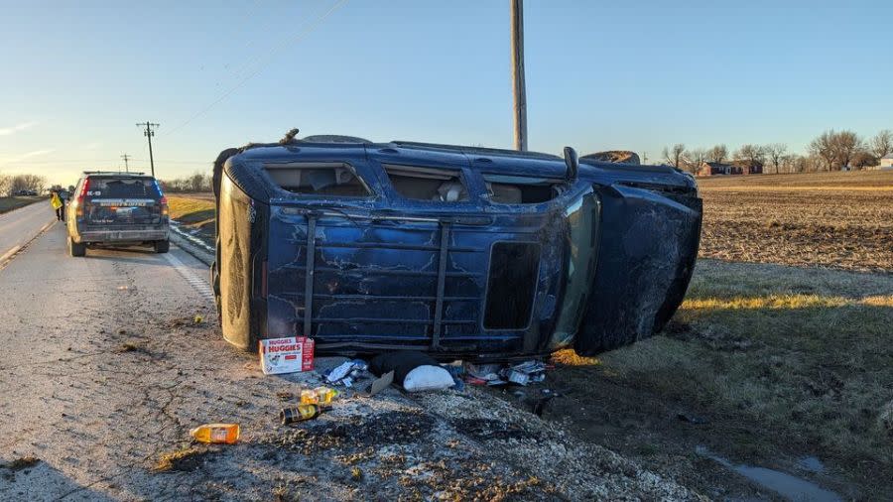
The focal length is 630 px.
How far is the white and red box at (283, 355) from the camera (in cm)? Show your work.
Edges: (259, 357), (314, 352)
Real size ≈ 39.9 cm
Size in pixels = sqrt((314 - 259)^2 + (357 - 352)^2) = 55 px
Depth = focal length * real size / size in pixels = 630 * 39.9 / 55 = 457.0 cm
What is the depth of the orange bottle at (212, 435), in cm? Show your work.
Edges: (189, 433), (240, 433)
Real size ≈ 28.2 cm
Size in pixels = 240 - 189 = 51 px
Depth = focal length * real size / size in pixels = 630 * 28.2 / 51 = 348.4 cm
